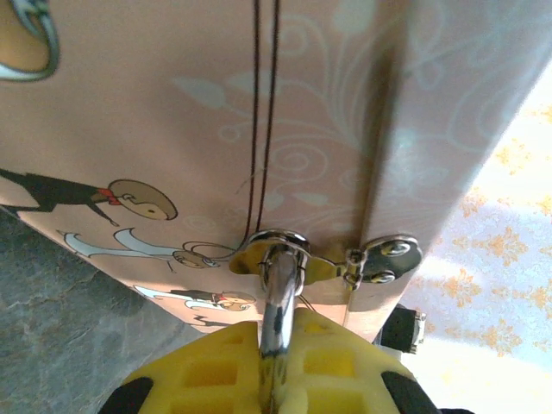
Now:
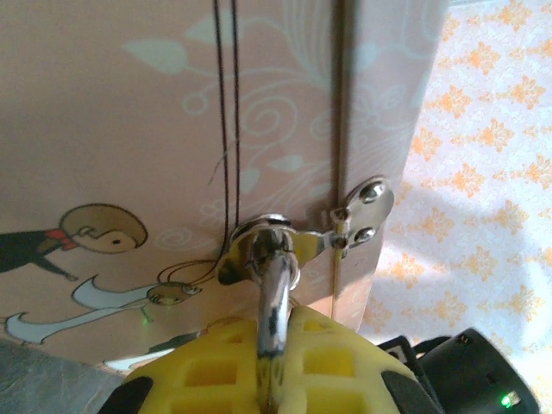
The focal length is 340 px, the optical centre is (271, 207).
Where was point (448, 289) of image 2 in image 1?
[503, 317]
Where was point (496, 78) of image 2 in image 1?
out of view
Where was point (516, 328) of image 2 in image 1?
out of view
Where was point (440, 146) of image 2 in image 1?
[531, 161]
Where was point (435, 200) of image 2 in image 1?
[511, 220]
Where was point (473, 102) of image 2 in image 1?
out of view
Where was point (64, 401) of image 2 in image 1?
[123, 357]
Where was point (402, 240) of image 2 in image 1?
[463, 254]
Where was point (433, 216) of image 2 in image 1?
[504, 237]
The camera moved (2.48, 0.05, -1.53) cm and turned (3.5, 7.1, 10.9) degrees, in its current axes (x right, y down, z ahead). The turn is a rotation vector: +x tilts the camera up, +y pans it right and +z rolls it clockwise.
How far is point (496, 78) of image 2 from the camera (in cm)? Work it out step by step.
Match in image 1: out of view, so can't triangulate
Depth by eye ≈ 58.7 cm
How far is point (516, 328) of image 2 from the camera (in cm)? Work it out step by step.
Match in image 1: out of view, so can't triangulate
Depth by eye ≈ 54.9 cm
